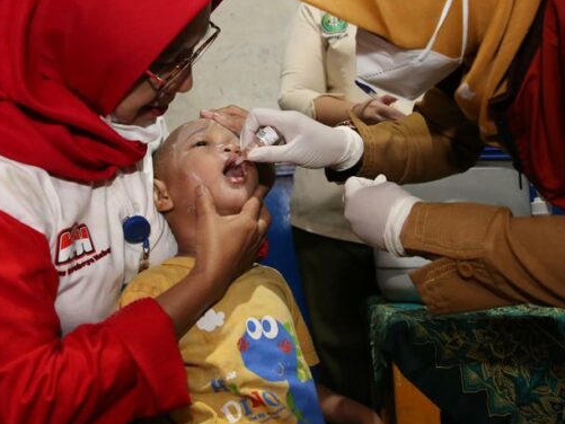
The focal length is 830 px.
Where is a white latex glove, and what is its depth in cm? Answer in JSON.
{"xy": [301, 141], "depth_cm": 102.5}
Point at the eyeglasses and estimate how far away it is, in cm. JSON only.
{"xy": [182, 63], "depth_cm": 92.4}
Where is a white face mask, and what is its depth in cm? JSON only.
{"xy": [412, 61], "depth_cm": 84.5}
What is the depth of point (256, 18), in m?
1.79
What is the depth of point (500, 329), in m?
1.03
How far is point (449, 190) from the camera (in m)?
1.26
